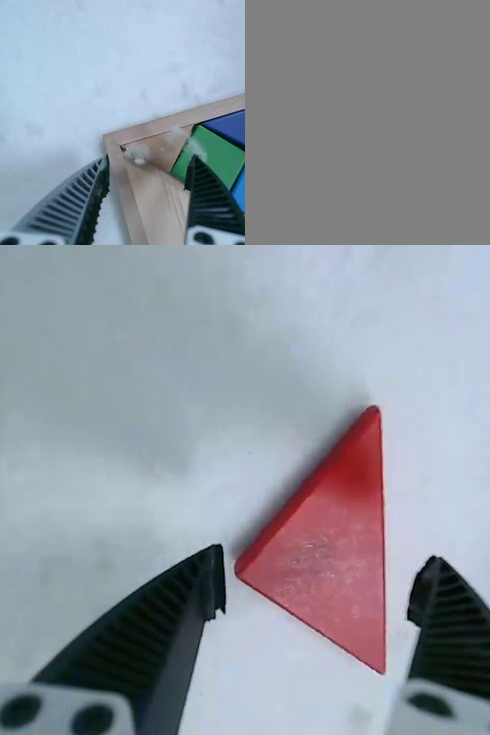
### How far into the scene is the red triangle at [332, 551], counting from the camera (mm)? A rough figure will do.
178

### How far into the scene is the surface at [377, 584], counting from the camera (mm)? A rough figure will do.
188

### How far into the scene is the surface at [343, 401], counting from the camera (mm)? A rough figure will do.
161

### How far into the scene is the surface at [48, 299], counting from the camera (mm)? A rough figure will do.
119

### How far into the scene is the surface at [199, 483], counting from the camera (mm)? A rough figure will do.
152

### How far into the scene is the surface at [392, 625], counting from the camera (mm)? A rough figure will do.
207

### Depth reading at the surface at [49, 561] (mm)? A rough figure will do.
149

